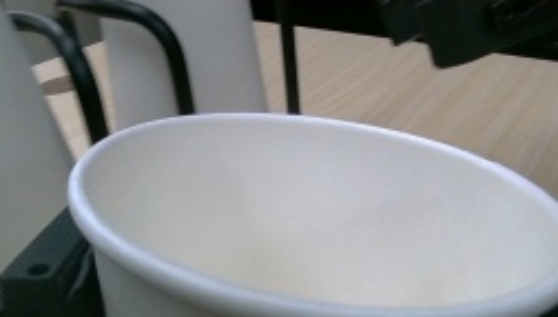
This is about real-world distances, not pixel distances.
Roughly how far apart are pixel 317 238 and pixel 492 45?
9.5 cm

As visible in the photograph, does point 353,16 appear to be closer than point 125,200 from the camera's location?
No

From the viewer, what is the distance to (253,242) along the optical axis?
0.111 m

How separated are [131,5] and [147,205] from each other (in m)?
0.089

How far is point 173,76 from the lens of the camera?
6.26 inches

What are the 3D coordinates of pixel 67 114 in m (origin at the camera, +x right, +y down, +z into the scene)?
(-0.181, -0.038, 0.403)

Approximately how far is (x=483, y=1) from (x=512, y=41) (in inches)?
0.64

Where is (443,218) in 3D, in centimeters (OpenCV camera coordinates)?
(3.1, 1.2, 9.3)

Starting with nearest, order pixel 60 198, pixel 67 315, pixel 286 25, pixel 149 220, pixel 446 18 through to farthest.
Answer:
pixel 67 315
pixel 149 220
pixel 60 198
pixel 446 18
pixel 286 25

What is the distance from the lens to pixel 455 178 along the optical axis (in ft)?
0.304

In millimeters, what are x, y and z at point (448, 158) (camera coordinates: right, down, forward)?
(32, 0, 94)

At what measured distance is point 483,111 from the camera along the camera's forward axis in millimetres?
360

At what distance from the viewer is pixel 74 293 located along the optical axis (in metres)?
0.068

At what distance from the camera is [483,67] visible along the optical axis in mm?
434

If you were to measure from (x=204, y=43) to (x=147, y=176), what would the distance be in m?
0.096

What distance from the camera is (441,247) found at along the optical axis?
9.3cm

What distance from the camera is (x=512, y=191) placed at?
84mm

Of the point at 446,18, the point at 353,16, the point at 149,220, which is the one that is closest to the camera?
the point at 149,220

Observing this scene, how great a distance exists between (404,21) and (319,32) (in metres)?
0.340

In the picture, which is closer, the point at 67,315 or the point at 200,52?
the point at 67,315

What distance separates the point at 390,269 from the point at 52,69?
0.496m

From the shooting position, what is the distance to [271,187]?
10.9cm

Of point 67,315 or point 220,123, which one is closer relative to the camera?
point 67,315
